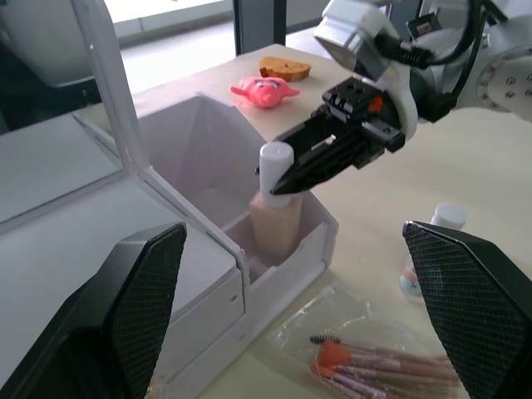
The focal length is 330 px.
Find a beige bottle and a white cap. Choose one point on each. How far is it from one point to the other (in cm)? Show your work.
Beige bottle: pixel (274, 214), depth ≈ 27.0 cm
White cap: pixel (450, 216), depth ≈ 23.9 cm
Offset in the image plane ≈ 12.8 cm
Depth offset = 27.0 - 23.9 = 3.1 cm
Distance = √(offset in the image plane² + depth offset²) = √(12.8² + 3.1²) = 13.2 cm
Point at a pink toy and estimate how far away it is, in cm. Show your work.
Pixel: (264, 91)
Opposite edges: (233, 92), (299, 92)
Size in pixels = 299 - 233 = 66 px
Real size ≈ 12.2 cm
Depth = focal length × real size / size in pixels = 330 × 12.2 / 66 = 61.0 cm
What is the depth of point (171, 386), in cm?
20.4
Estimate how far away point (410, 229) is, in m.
0.096
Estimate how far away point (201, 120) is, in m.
0.336
